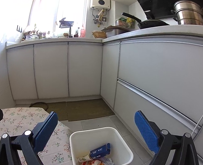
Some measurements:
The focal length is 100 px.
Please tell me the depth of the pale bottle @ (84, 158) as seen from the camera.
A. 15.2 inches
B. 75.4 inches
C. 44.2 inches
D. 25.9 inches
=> A
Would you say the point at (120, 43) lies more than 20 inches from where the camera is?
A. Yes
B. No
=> A
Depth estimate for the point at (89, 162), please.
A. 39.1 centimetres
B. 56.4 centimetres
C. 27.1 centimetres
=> A
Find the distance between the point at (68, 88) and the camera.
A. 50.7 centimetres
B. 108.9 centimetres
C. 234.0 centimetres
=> B
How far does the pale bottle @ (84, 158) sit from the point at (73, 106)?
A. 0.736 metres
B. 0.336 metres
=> A
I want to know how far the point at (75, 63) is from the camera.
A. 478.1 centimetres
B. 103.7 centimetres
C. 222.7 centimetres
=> B
